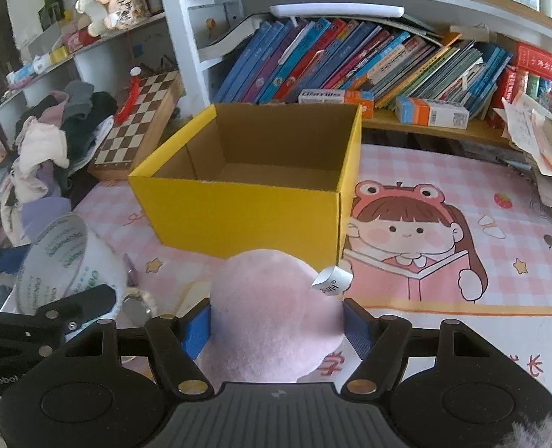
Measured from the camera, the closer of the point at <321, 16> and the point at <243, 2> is the point at <321, 16>.
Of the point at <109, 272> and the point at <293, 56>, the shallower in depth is the point at <109, 272>.
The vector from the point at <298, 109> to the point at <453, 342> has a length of 39.0 cm.
